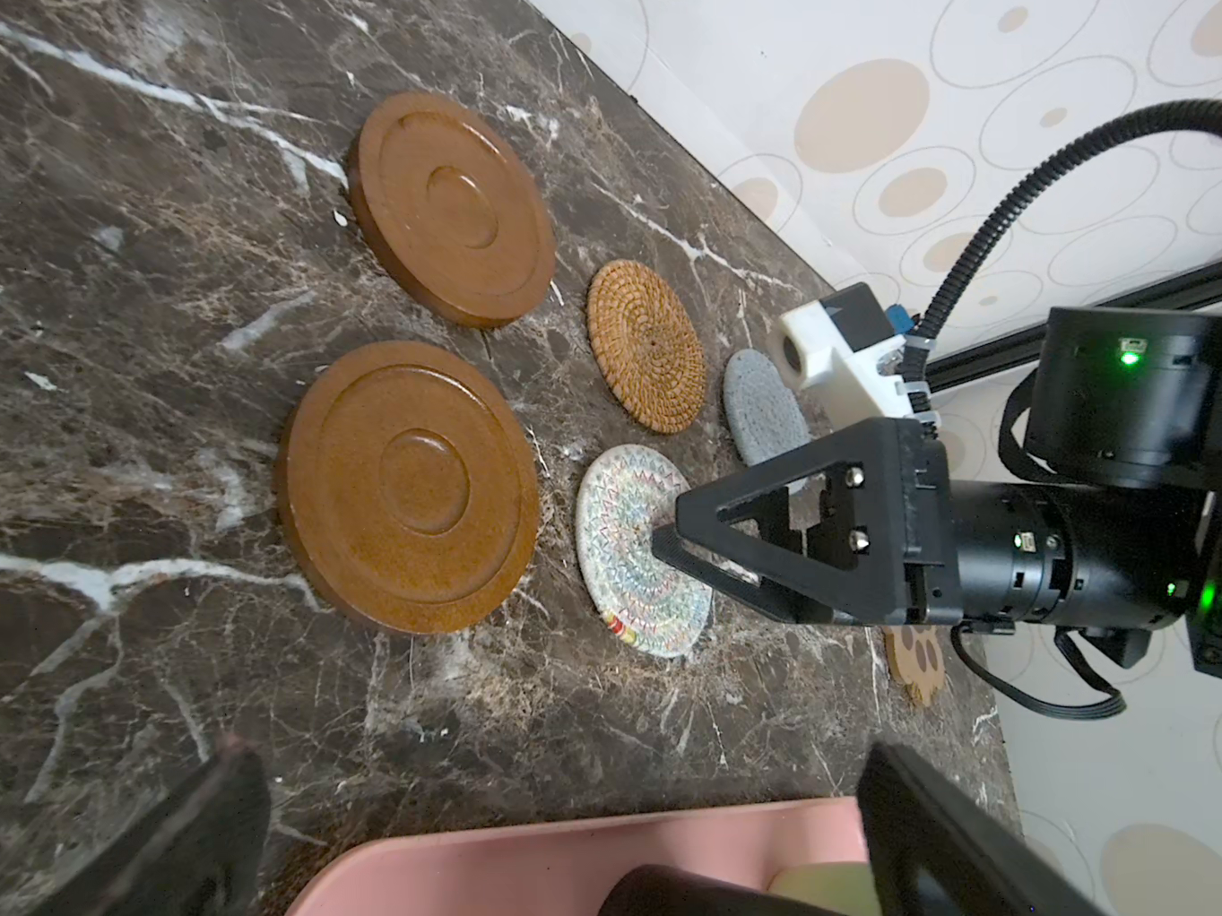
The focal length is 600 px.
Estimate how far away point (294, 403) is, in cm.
22.0
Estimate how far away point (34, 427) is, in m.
0.17
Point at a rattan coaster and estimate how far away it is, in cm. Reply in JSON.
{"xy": [647, 347], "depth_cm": 37.0}
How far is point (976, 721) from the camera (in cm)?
58.9
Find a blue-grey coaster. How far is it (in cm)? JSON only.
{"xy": [767, 422], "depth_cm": 44.8}
